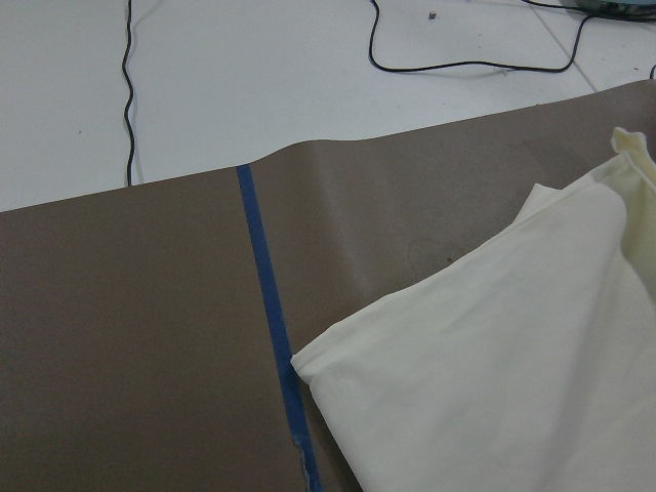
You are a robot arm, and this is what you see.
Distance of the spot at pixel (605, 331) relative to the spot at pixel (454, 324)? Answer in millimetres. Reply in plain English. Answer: The estimated distance from the spot at pixel (605, 331) to the spot at pixel (454, 324) is 93 millimetres.
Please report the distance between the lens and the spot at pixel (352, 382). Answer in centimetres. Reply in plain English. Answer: The spot at pixel (352, 382) is at a depth of 27.8 centimetres.
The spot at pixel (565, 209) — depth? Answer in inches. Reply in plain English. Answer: The depth of the spot at pixel (565, 209) is 13.3 inches.
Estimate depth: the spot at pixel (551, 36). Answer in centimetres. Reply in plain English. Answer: The spot at pixel (551, 36) lies at roughly 59.6 centimetres from the camera.
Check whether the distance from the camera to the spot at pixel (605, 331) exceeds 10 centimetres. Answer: Yes.
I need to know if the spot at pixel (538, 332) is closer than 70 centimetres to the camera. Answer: Yes.
